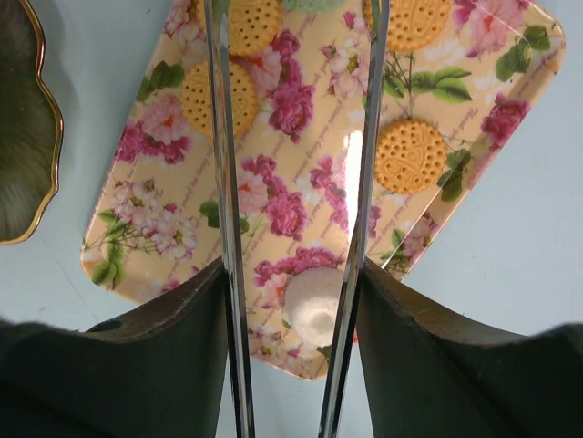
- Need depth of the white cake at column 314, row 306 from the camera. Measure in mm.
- roughly 247 mm
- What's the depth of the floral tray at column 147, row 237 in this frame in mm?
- roughly 262 mm
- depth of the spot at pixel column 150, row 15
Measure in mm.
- roughly 215 mm
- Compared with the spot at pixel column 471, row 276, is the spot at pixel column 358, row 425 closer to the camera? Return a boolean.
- false
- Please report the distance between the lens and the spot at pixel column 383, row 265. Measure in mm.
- roughly 267 mm
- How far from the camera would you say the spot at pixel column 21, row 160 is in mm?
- roughly 225 mm
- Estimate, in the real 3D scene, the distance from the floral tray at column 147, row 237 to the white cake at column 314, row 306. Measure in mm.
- roughly 132 mm
